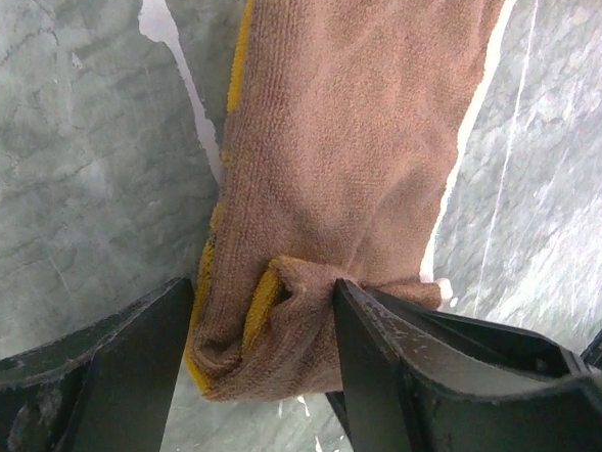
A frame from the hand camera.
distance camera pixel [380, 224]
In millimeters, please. 179 millimeters
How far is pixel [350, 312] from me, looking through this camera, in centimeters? 11.9 centimeters
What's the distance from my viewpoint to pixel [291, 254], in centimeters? 15.2 centimeters
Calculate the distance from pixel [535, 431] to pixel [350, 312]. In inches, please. 3.1 inches
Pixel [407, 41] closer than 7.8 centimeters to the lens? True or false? False
